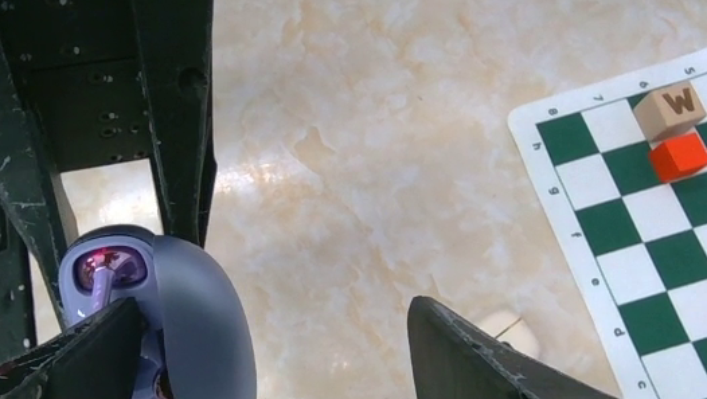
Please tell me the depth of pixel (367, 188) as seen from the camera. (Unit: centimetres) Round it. 46 cm
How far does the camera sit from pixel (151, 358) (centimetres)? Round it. 14 cm
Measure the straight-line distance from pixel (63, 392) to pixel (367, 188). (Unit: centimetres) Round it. 38 cm
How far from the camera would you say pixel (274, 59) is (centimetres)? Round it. 50 cm
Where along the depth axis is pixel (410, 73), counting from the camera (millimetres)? 492 mm
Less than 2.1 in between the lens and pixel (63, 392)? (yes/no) no
